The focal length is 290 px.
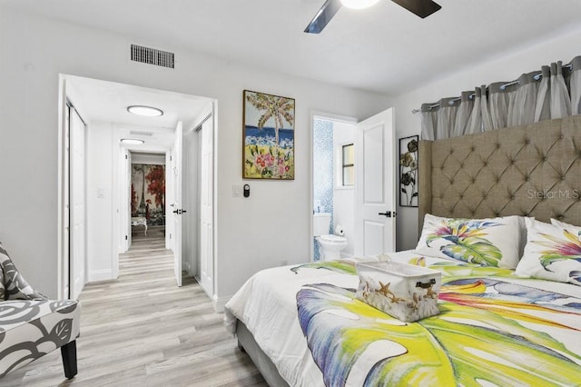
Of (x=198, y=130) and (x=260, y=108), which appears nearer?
(x=260, y=108)

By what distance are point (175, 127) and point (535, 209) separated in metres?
4.32

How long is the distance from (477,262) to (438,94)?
198 cm

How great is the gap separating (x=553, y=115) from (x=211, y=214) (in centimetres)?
306

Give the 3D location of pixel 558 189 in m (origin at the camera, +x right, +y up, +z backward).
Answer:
(1.94, 0.03, -2.07)

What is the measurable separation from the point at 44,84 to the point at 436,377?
2873 mm

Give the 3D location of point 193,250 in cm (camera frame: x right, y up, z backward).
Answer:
(-138, -81, -406)

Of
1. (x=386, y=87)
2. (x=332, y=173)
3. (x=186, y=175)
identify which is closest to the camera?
(x=386, y=87)

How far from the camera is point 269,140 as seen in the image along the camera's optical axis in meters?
2.96

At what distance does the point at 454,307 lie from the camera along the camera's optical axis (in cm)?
122

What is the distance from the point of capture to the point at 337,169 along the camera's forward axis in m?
4.83

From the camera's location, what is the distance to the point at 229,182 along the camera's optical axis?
279 centimetres

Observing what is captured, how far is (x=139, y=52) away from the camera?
93.7 inches

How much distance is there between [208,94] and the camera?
268 cm

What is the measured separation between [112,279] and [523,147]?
184 inches

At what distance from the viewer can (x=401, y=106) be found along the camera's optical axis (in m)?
3.58

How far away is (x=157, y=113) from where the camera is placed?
343cm

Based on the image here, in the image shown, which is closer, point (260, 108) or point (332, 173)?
point (260, 108)

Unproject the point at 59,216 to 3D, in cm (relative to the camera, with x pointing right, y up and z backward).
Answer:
(-175, -18, -216)

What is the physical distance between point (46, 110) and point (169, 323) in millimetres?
1929

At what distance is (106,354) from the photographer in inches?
78.1

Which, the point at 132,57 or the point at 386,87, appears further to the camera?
the point at 386,87

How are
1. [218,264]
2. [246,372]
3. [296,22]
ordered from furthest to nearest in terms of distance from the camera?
[218,264]
[296,22]
[246,372]
